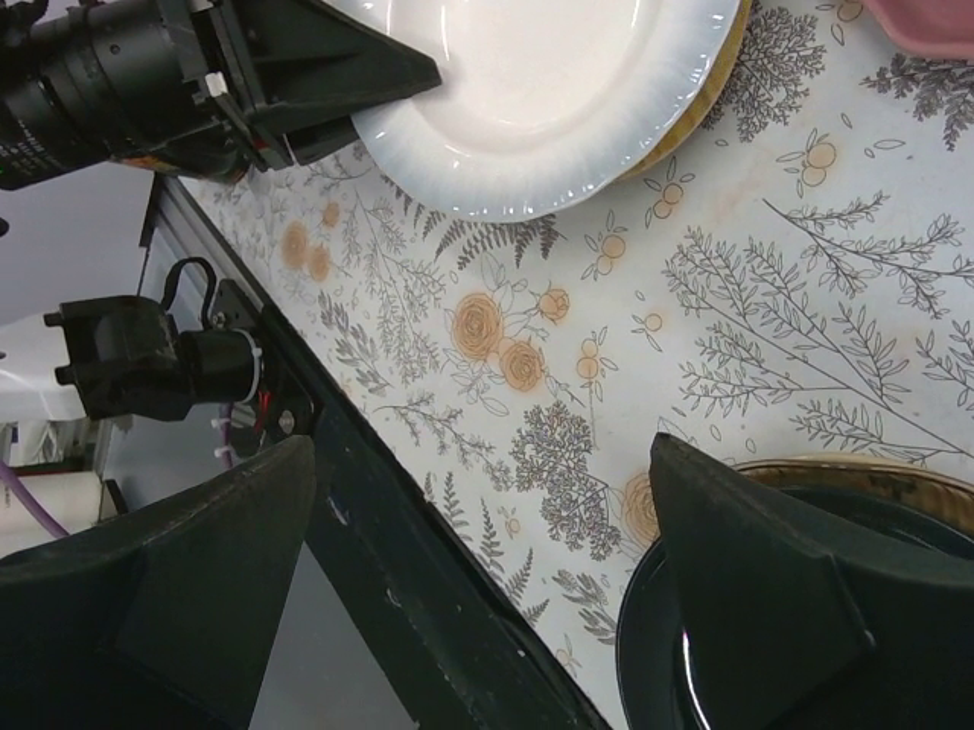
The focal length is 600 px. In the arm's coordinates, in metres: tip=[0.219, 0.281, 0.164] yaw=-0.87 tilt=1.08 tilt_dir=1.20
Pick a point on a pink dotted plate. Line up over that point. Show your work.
Pink dotted plate: at (935, 29)
Where the gripper would land: (717, 419)
Offset right in the image: about 0.080 m
Offset up in the image: about 0.129 m
Image right, in the arm's axes = (cos(yaw), sin(yaw)) = (cos(-0.87), sin(-0.87)) = (0.645, -0.764)
Image up, in the arm's axes = (-sin(yaw), cos(yaw)) = (0.764, 0.645)
Move = offset right * image right + offset up * image up = 0.080 * (0.645, -0.764) + 0.129 * (0.764, 0.645) = (0.150, 0.022) m
Goal = tip + move = (0.219, 0.281) + (0.150, 0.022) = (0.369, 0.303) m
Length of the move = sqrt(0.150^2 + 0.022^2) = 0.152 m
Lined up before the move (within 0.02 m)? 0.152 >= 0.02, so no
